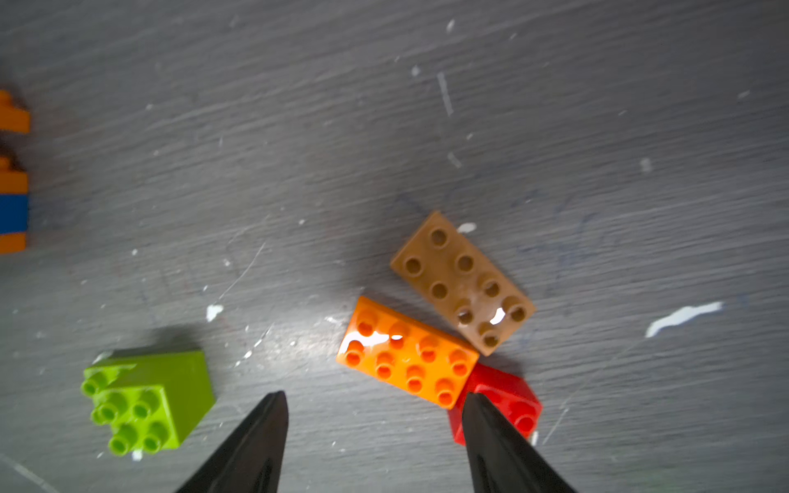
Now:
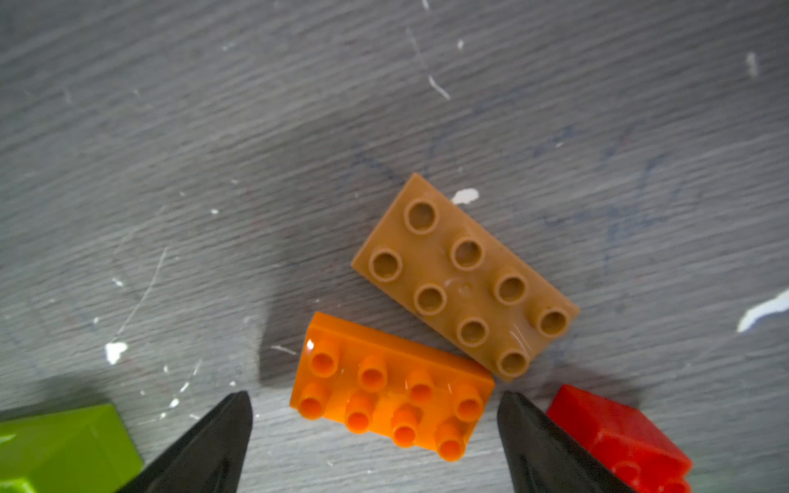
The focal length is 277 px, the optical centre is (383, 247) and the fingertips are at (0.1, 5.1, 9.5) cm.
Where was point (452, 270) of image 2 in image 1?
[454, 274]
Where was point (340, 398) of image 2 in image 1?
[373, 355]
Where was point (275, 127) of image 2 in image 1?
[348, 173]
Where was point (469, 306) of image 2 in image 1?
[464, 298]
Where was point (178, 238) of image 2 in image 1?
[274, 237]
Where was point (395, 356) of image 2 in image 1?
[413, 330]
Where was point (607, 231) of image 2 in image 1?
[558, 259]
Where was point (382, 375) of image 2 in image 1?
[403, 341]
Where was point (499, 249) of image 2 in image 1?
[486, 263]
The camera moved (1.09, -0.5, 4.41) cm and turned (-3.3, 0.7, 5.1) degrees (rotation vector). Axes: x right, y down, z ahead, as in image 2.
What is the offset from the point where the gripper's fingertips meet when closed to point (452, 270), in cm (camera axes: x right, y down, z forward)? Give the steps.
Match in image 1: (454, 274)
Lens distortion: small, but non-square pixels can throw off triangulation
Estimated depth ≈ 7.8 cm
Right of the camera = (x - centre x) × depth / focal length = (452 - 383) × 7.8 / 277 = 1.9 cm
Down from the camera = (y - centre y) × depth / focal length = (270 - 247) × 7.8 / 277 = 0.6 cm
Offset = (right, down, depth) - fingertips = (1.9, 0.6, 7.8) - (0.1, 5.1, 9.5) = (1.8, -4.5, -1.7) cm
If I closed now, would that point be between the fingertips? no
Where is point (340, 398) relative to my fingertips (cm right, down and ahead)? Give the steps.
Match in image 1: (373, 355)
Lens distortion: small
Without the rotation = (373, 355) rotated by (3.3, -0.7, -5.1) degrees = (379, 338)
Shift in y = 338 - 398 = -60 px
Pixels from centre = 338 - 247 = 91 px
Depth = (focal length × move down - pixels from centre × move ahead) / shift = (277 × (-0.5) - 91 × 4.41) / (-60) = (-138.5 - 401.31) / (-60) = -539.81 / (-60) = 9.0 cm
Right of the camera ≈ -1.4 cm
Down from the camera ≈ 4.6 cm
Offset = (right, down, depth) - fingertips = (-1.4, 4.6, 9.0) - (0.1, 5.1, 9.5) = (-1.5, -0.5, -0.5) cm
If I closed now, would that point be between the fingertips? yes
